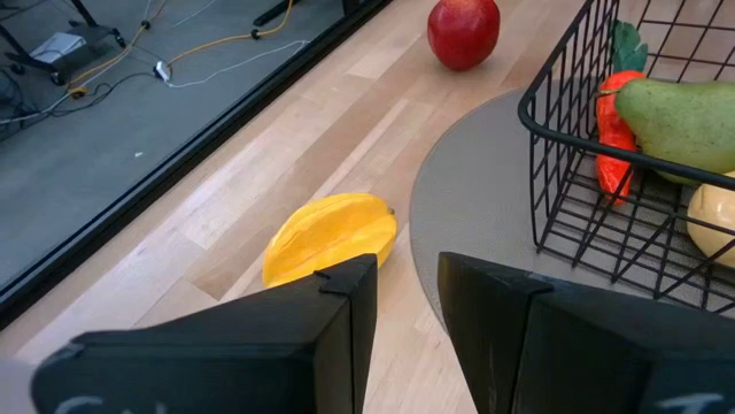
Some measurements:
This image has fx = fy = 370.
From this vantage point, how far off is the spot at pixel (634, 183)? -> 0.313 m
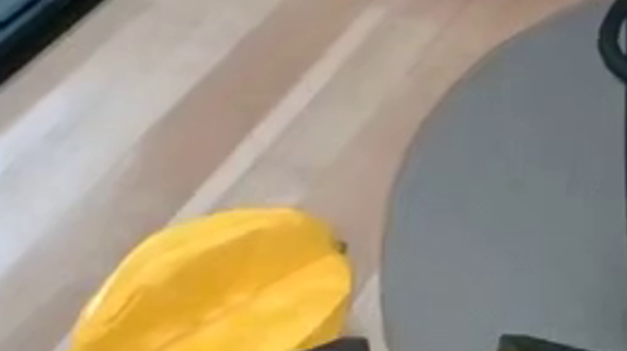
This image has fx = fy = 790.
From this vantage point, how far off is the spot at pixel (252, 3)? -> 0.477 m
